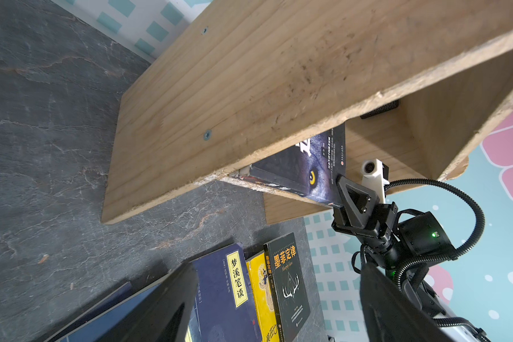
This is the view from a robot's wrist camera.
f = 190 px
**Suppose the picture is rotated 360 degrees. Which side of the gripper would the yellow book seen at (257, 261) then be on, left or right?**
Left

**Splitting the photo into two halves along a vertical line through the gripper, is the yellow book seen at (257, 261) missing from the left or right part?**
Right

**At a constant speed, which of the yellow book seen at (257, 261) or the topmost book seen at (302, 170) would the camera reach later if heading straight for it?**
The yellow book

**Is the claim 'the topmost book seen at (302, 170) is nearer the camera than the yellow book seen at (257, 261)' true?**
Yes

